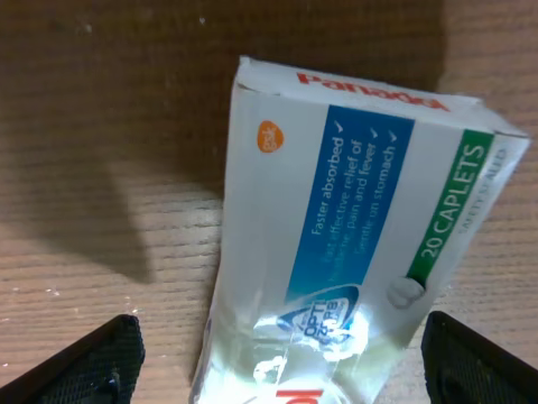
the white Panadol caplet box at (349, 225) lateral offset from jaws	Right: 1.5 centimetres
